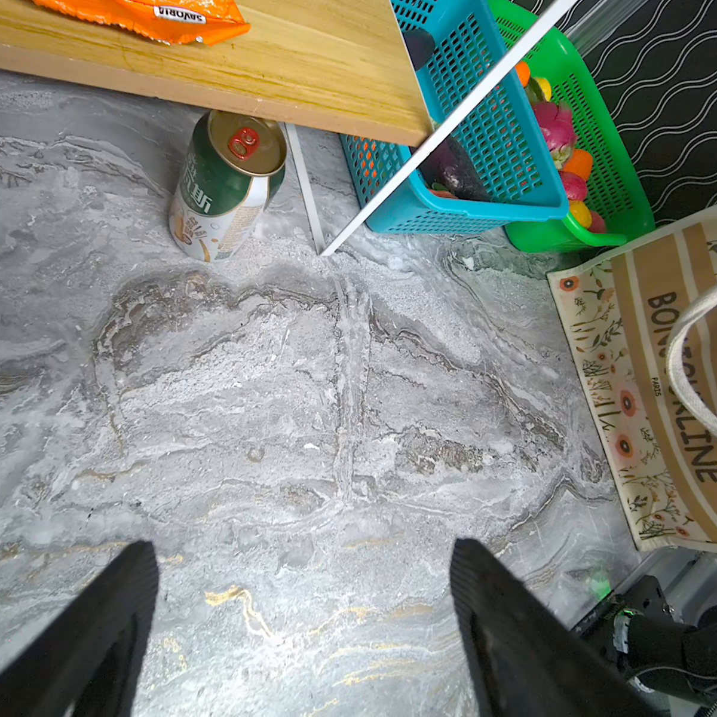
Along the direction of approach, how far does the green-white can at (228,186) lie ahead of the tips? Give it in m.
About 0.210 meters
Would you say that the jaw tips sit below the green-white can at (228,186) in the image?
Yes
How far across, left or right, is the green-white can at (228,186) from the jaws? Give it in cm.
4.7 centimeters to the left
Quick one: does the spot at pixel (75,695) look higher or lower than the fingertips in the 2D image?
Lower
